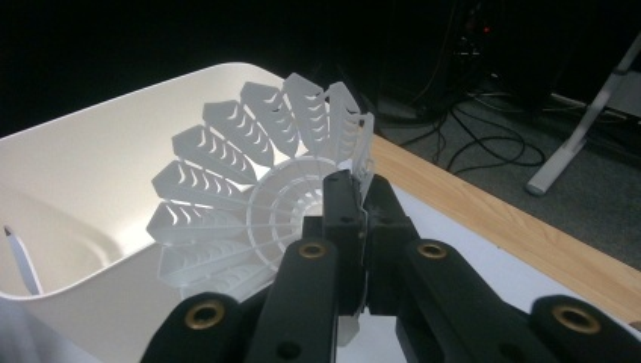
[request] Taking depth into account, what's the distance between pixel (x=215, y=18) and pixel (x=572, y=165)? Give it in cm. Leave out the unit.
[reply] 156.3
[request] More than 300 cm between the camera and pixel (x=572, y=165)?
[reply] no
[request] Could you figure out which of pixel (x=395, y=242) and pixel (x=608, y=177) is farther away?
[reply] pixel (x=608, y=177)
